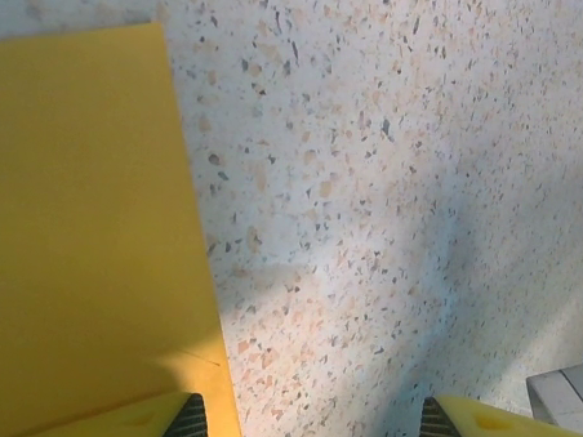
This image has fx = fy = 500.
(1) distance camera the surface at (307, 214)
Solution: Close to 114 millimetres.
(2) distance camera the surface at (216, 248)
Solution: Close to 96 millimetres.
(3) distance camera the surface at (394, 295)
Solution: Close to 153 millimetres.
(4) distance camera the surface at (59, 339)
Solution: Close to 74 millimetres.
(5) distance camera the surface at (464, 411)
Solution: Close to 78 millimetres.
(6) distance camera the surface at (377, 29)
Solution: Close to 120 millimetres.
